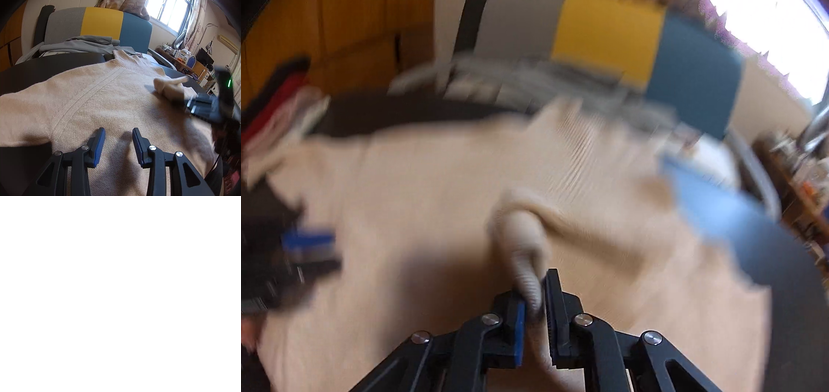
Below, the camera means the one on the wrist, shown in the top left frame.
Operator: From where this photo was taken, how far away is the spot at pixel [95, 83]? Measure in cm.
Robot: About 18.5 centimeters from the camera.
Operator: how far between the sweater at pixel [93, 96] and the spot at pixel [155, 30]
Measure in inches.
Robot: Around 58.9 inches, point to point.
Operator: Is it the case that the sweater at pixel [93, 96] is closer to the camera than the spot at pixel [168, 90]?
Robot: yep
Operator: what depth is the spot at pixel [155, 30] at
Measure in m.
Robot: It's roughly 0.967 meters from the lens.
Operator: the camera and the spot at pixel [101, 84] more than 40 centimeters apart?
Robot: nope
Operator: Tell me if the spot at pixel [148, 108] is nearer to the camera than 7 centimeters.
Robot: nope
